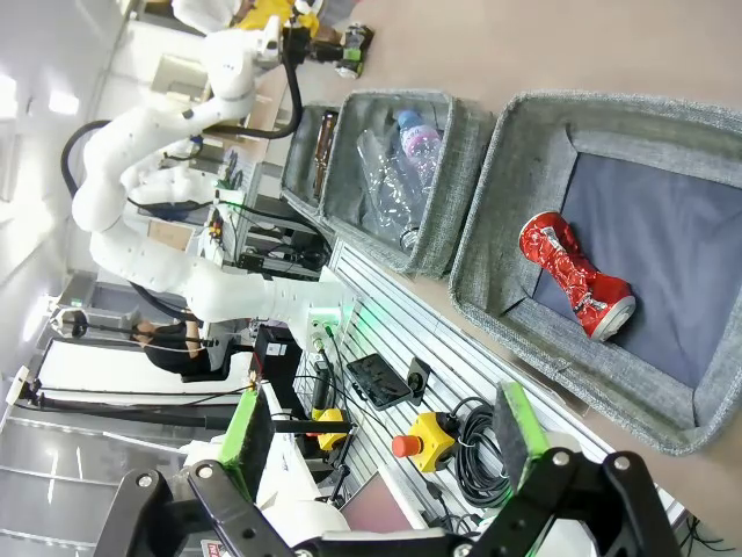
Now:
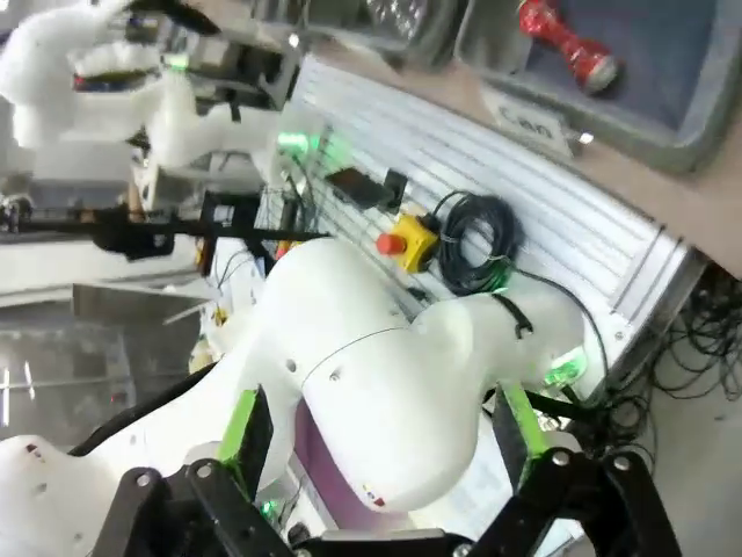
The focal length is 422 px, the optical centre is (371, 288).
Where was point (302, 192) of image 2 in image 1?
[334, 364]
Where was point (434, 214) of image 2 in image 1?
[453, 413]
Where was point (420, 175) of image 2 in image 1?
[442, 370]
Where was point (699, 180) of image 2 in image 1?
[707, 448]
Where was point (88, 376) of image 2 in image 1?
hidden
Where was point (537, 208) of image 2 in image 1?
[552, 423]
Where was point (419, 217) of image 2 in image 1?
[439, 414]
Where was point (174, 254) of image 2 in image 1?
[229, 378]
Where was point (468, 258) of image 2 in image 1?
[485, 465]
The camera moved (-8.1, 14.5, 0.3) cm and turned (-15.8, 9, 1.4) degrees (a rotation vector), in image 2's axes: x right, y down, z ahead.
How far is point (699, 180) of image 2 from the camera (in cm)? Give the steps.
Match in image 1: (707, 448)
Lens distortion: too large to triangulate
Depth ≈ 29.7 cm
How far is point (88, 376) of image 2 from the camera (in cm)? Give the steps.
Match in image 1: hidden, so can't triangulate
Depth ≈ 266.1 cm
